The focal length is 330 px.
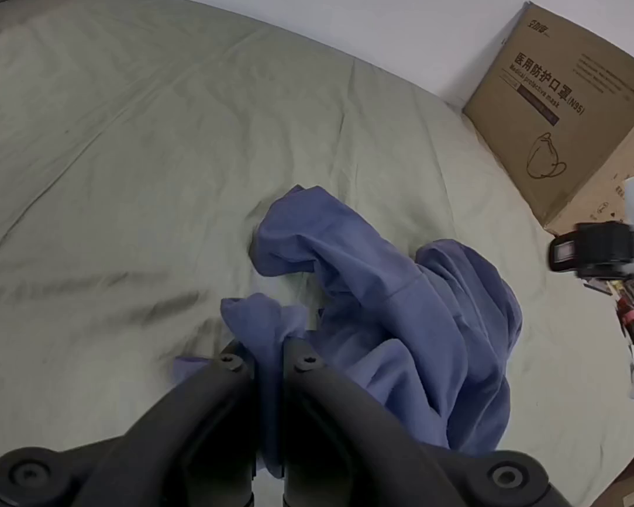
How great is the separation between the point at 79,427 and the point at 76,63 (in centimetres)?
48.5

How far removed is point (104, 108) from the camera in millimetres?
320

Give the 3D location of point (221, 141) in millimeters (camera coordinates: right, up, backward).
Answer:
(-116, 136, -378)

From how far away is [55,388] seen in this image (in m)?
0.16

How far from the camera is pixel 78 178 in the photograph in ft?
0.83

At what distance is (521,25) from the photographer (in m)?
0.82

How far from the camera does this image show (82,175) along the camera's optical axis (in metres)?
0.26

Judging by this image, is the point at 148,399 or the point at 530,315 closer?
the point at 148,399

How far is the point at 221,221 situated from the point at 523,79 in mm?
1057

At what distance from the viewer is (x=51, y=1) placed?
0.44 metres

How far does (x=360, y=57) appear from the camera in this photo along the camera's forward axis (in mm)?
942

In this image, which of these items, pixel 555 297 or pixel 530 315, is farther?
pixel 555 297

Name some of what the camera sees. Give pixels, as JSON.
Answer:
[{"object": "box", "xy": [576, 110]}, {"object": "blue shirt", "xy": [387, 326]}]

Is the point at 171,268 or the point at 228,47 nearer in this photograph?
the point at 171,268

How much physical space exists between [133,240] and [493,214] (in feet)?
2.06

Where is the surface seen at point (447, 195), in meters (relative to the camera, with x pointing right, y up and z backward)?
(0.232, 0.095, -0.556)

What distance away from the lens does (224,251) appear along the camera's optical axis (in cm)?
29.1

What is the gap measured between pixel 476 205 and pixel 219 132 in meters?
0.49
